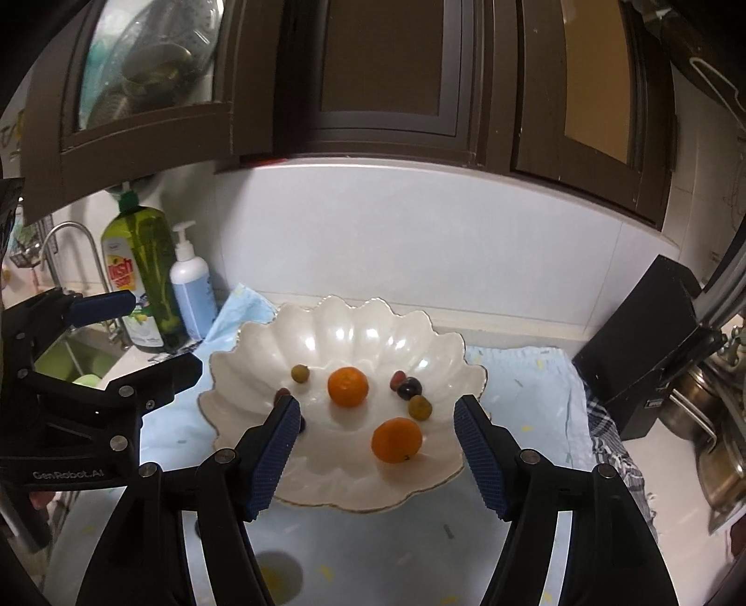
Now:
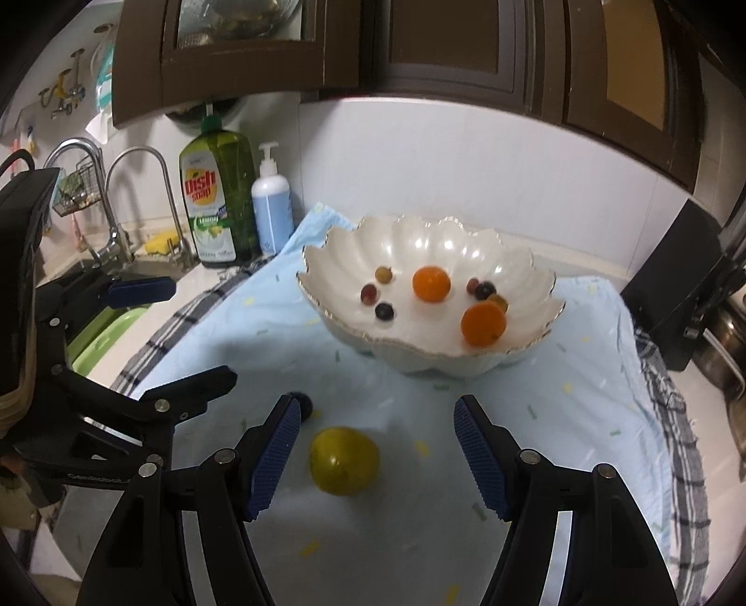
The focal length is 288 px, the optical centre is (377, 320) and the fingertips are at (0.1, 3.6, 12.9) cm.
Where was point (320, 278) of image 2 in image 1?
[228, 390]
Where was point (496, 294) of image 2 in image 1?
[421, 394]
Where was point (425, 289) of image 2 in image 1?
[339, 395]
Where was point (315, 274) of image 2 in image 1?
[223, 387]
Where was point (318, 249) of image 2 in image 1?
[228, 353]
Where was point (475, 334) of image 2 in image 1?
[386, 455]
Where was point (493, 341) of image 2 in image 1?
[407, 461]
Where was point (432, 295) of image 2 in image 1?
[348, 401]
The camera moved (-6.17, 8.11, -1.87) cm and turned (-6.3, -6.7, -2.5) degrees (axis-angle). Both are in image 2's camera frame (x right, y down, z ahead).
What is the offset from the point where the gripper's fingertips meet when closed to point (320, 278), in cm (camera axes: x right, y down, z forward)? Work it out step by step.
In image 1: (228, 390)
Lens distortion: too large to triangulate
Estimated depth ~ 30.7 cm
Right of the camera ~ -6.2 cm
Down from the camera ~ -4.6 cm
Offset = (right, down, depth) - fingertips = (-6.2, -4.6, 30.7) - (0.1, 3.6, 12.9) = (-6.3, -8.2, 17.8) cm
If I closed now, would that point be between the fingertips? no
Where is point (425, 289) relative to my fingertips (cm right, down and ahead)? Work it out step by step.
In image 1: (339, 395)
Lens distortion: small
Corrected for the turn = (339, 395) rotated by (6.3, 6.7, 2.5) degrees = (371, 361)
Parallax in y = 361 - 289 = 72 px
Pixels from centre = 361 - 320 = 41 px
Depth = (focal length * move down - pixels from centre * move ahead) / parallax = (288 * 8.11 - 41 * (-1.87)) / 72 = (2335.68 - (-76.67)) / 72 = 2412.35 / 72 = 33.5 cm
Right of the camera = (x - centre x) * depth / focal length = (425 - 377) * 33.5 / 288 = 5.6 cm
Down from the camera = (y - centre y) * depth / focal length = (289 - 320) * 33.5 / 288 = -3.6 cm
Offset = (right, down, depth) - fingertips = (5.6, -3.6, 33.5) - (0.1, 3.6, 12.9) = (5.5, -7.2, 20.6) cm
If I closed now, would that point be between the fingertips? no
